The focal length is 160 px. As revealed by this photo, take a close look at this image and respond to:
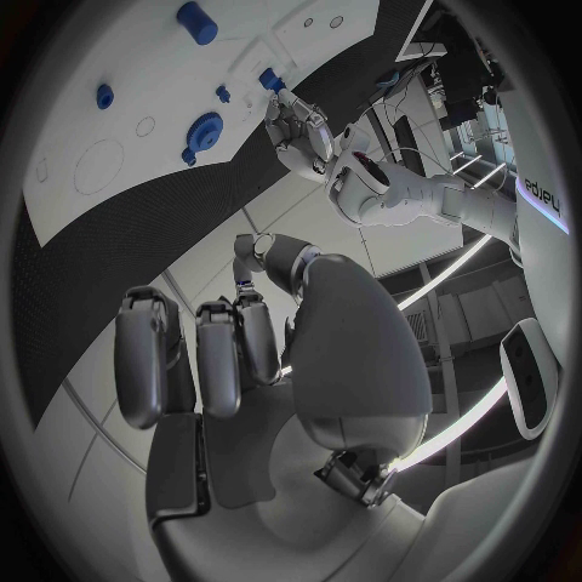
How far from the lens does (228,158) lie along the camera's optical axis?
1.125ft

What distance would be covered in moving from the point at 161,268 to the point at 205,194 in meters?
0.43

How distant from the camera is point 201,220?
62.8 cm

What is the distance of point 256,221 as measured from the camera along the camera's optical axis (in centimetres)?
169.4

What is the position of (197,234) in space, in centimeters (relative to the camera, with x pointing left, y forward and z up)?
(47.2, 76.6, 23.5)

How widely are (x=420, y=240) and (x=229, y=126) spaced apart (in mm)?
1491

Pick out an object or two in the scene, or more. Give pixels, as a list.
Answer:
- board [146,135]

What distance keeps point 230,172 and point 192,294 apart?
47.68 inches

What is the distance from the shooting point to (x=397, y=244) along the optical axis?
3.970ft

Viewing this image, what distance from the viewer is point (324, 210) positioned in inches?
57.47

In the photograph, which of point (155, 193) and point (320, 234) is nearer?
point (155, 193)

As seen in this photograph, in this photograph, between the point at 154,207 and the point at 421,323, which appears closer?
the point at 154,207

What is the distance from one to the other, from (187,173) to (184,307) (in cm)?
118.7

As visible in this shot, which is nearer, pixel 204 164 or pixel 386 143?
pixel 204 164

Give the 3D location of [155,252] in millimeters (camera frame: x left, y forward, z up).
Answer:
(457, 457, 105)

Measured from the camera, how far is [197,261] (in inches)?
53.13

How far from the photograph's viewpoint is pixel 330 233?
1.51 m

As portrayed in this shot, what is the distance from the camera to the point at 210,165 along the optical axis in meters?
0.31
